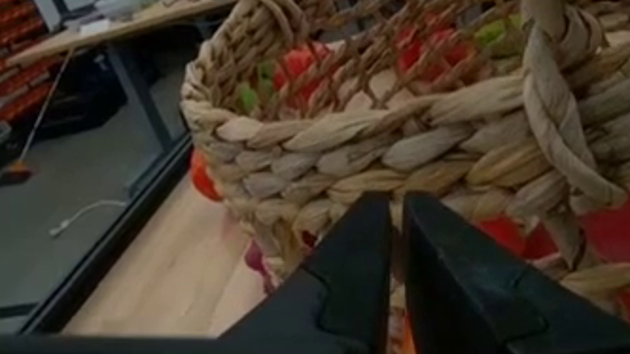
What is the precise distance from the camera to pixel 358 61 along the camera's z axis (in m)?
0.294

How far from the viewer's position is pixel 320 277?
0.073 meters

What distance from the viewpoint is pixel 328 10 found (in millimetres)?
283

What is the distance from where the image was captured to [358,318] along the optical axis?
6.4 centimetres

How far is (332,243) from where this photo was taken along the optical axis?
0.272ft

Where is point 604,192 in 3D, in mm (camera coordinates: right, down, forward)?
(49, 3, 102)

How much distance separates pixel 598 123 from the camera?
0.345ft

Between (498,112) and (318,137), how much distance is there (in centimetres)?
3.7

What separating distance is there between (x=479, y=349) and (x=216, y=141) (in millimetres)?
91

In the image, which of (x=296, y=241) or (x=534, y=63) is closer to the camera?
(x=534, y=63)

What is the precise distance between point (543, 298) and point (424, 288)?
2.3 centimetres

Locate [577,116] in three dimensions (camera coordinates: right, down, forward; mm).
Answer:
(45, -10, 102)

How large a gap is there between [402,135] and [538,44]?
0.100ft

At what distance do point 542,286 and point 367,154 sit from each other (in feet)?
0.184

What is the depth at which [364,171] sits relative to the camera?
0.407 ft

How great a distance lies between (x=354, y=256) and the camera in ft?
0.258

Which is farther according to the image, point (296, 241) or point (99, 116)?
point (99, 116)

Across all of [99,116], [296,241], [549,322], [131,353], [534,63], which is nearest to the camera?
[131,353]

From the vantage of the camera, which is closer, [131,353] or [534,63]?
[131,353]

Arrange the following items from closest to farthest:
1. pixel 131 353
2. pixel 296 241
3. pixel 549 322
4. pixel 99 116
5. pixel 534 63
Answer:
pixel 131 353 → pixel 549 322 → pixel 534 63 → pixel 296 241 → pixel 99 116

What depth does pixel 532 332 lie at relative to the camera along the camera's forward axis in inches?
2.40

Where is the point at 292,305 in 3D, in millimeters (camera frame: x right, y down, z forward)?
(-2, 13, 66)
